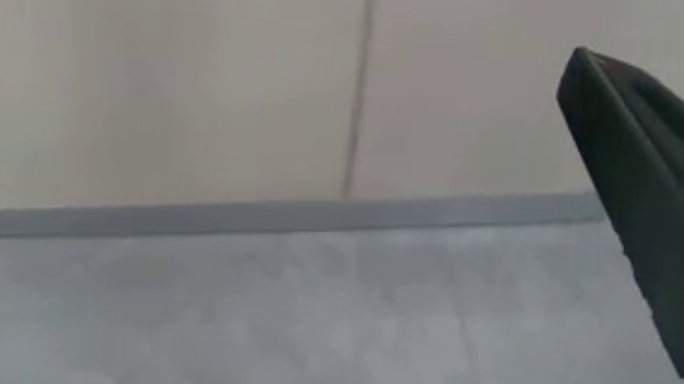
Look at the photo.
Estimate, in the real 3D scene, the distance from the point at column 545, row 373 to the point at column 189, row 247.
38.8 centimetres
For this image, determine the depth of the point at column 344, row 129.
68.9 centimetres
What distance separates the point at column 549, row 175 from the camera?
77.5 centimetres
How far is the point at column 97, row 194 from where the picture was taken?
76.6 centimetres
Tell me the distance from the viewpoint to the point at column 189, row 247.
86.6 centimetres
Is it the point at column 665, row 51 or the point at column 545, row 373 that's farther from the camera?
The point at column 545, row 373
